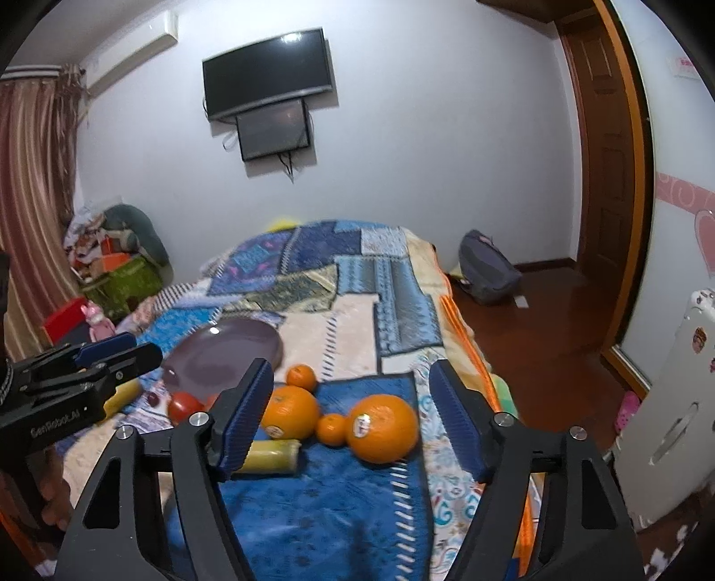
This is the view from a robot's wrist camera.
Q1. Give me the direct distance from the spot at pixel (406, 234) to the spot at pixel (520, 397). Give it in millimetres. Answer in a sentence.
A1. The distance of the spot at pixel (406, 234) from the spot at pixel (520, 397) is about 781 millimetres.

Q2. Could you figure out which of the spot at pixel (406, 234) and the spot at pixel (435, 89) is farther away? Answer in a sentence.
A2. In terms of distance to the camera, between the spot at pixel (406, 234) and the spot at pixel (435, 89) the larger belongs to the spot at pixel (435, 89).

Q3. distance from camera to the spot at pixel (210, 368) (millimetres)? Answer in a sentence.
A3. Relative to the camera, the spot at pixel (210, 368) sits at a depth of 368 millimetres.

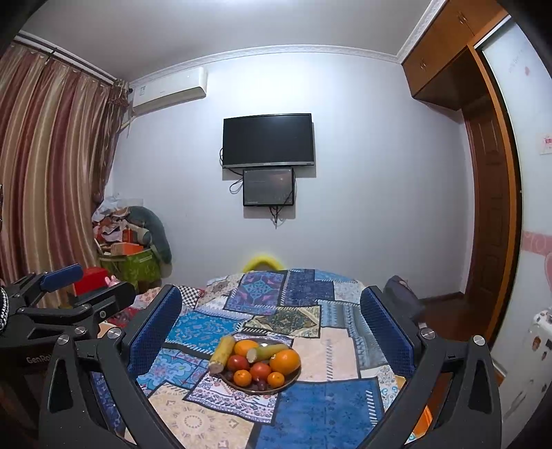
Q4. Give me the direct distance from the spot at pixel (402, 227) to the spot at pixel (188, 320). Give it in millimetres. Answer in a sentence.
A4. The distance of the spot at pixel (402, 227) from the spot at pixel (188, 320) is about 1726 millimetres.

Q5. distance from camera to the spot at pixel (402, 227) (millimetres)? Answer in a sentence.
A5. Relative to the camera, the spot at pixel (402, 227) sits at a depth of 1580 millimetres.

